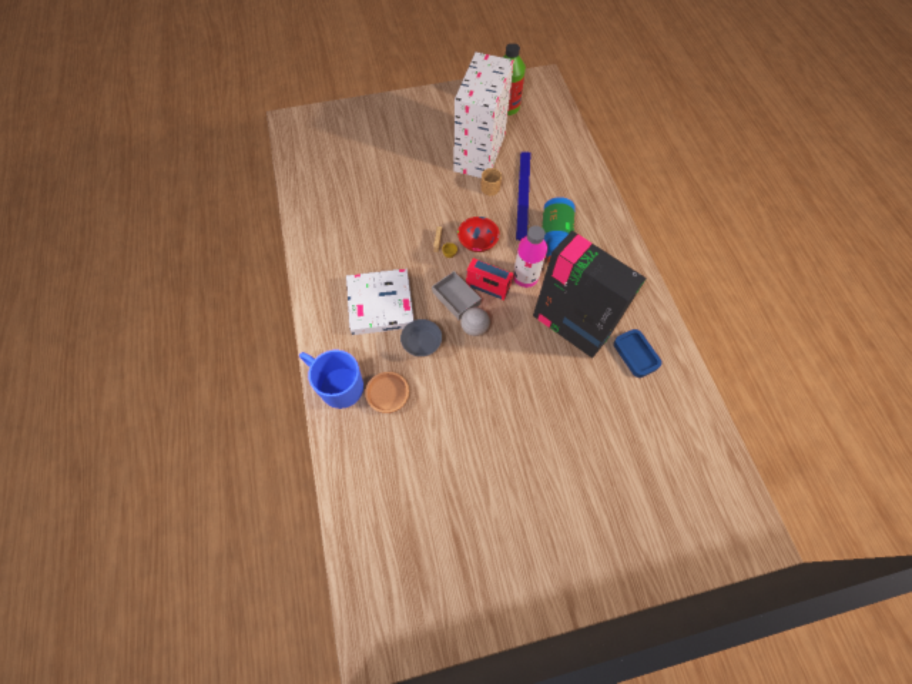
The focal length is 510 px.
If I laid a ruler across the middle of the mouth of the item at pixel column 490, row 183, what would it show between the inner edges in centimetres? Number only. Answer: 3.9
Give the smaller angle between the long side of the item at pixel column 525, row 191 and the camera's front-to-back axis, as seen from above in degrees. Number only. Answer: 4
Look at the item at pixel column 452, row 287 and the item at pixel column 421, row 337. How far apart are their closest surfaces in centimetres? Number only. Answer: 4.9
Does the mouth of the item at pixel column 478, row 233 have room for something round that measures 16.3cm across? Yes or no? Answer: no
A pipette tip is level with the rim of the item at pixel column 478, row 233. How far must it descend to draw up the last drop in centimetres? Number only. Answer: 3.1
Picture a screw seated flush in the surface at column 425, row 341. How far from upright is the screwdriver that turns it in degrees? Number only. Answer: 1
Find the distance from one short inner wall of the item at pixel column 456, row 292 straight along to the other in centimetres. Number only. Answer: 7.7
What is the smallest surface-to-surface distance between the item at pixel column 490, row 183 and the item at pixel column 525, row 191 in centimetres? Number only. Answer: 4.1
